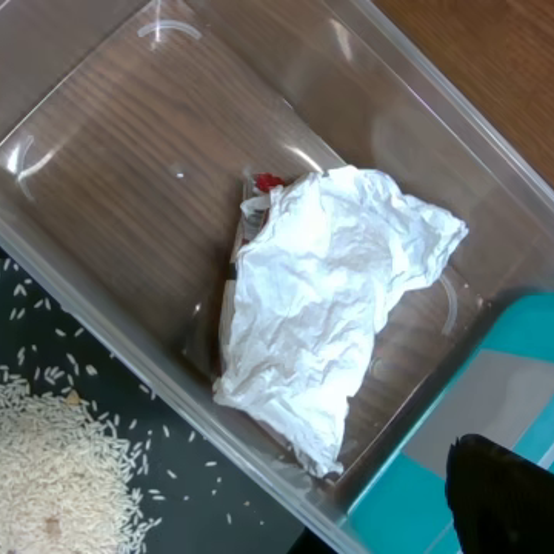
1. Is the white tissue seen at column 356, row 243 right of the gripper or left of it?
right
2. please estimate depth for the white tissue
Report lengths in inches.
10.9 inches
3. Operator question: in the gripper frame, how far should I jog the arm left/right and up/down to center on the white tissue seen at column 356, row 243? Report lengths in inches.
3.1 inches to the right and 1.3 inches down
